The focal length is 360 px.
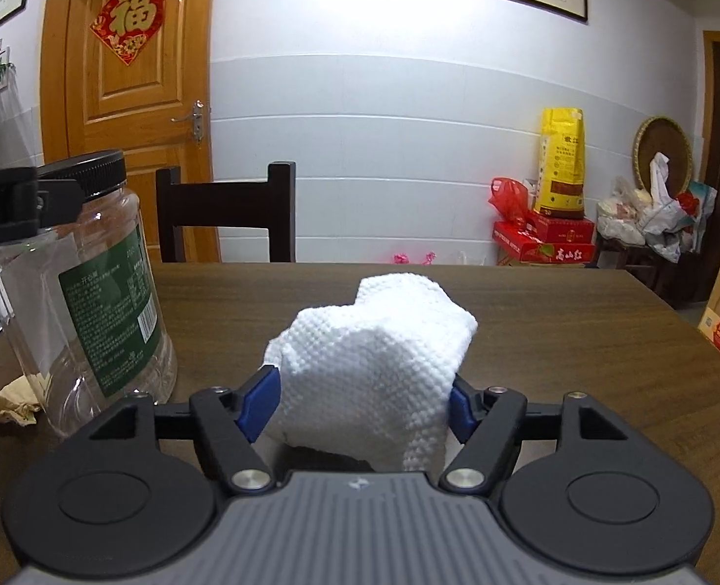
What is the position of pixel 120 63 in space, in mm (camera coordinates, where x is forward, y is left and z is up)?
(1169, 1121, 1061)

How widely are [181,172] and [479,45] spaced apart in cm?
152.5

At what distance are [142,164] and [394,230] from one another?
4.236ft

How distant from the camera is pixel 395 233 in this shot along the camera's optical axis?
180.3cm

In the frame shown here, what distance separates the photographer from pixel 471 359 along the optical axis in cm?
27.0

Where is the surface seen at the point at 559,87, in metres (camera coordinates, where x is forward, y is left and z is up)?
(1.449, -1.028, 1.047)

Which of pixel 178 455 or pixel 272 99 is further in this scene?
pixel 272 99

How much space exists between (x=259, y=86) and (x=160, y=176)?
852mm

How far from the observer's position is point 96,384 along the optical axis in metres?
0.15

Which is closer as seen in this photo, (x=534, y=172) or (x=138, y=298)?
(x=138, y=298)

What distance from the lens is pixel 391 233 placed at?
1.80 metres

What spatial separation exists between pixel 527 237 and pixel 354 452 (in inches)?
66.17

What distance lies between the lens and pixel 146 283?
0.19 m

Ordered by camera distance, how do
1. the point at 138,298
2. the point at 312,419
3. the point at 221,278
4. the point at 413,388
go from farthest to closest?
the point at 221,278
the point at 138,298
the point at 312,419
the point at 413,388

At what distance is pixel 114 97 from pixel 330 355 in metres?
1.86

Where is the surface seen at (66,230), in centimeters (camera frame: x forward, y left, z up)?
(12.6, 13.5, 2.8)

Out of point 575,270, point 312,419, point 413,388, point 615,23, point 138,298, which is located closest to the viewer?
point 413,388

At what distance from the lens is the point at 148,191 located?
1499mm

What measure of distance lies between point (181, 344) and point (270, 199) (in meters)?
0.66

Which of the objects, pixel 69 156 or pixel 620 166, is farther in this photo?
pixel 620 166

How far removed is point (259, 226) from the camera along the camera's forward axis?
895mm

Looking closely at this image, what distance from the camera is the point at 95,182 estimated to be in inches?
5.26

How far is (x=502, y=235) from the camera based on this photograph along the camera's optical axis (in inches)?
67.06
